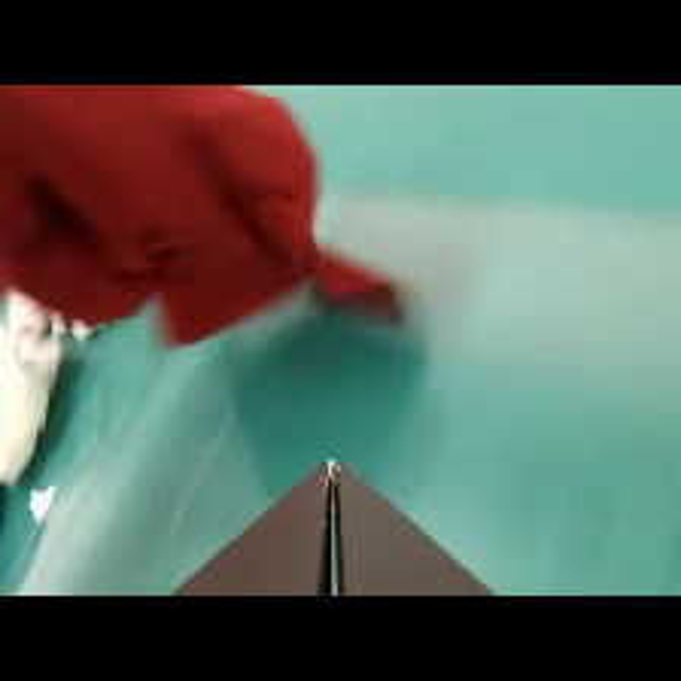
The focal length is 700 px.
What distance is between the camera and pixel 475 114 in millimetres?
703

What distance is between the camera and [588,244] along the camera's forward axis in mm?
576

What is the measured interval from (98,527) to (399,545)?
0.573 metres

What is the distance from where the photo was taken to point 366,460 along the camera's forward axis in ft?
1.855

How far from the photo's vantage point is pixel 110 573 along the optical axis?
0.616 meters

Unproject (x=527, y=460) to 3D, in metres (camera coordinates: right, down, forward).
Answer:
(0.170, 0.060, 0.512)

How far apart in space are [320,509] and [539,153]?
0.599m

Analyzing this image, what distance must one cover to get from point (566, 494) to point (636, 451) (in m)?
0.055

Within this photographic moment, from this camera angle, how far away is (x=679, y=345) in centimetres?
50.5

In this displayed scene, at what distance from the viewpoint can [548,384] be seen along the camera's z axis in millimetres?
533

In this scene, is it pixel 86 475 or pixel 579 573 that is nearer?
pixel 579 573

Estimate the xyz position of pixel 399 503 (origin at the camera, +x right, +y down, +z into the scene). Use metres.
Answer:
(0.080, 0.096, 0.536)

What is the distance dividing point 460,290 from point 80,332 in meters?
0.436

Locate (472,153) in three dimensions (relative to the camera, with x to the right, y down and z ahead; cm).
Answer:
(17.2, -21.9, 67.9)

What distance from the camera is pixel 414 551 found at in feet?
0.390

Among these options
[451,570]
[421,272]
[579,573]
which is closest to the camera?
[451,570]

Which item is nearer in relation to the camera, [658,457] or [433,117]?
[658,457]

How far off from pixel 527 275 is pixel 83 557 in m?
0.465

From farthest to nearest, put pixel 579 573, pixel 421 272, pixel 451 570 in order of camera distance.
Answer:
pixel 421 272 → pixel 579 573 → pixel 451 570

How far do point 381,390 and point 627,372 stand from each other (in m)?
0.189

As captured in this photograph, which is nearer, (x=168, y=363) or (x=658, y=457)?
(x=658, y=457)

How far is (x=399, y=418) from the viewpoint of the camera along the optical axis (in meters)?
0.571

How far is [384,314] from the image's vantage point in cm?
61.7
